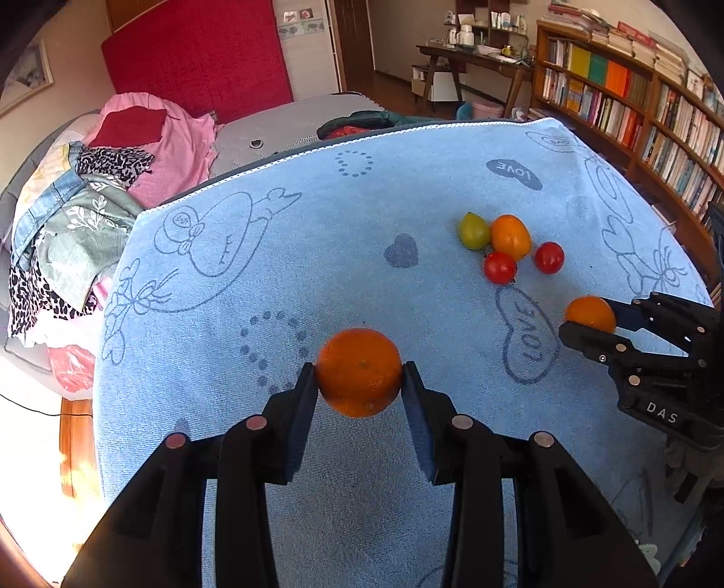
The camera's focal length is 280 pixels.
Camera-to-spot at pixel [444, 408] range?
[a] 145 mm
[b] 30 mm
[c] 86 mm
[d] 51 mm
c

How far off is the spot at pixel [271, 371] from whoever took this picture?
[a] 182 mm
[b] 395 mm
a

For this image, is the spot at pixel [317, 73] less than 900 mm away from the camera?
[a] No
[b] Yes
a

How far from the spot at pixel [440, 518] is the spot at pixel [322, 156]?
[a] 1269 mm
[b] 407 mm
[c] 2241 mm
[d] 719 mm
b

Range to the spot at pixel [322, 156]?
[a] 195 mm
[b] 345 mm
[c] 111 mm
b

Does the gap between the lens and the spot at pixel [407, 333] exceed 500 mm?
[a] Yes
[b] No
b

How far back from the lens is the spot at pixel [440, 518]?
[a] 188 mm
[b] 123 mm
b

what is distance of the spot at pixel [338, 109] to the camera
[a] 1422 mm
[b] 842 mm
a

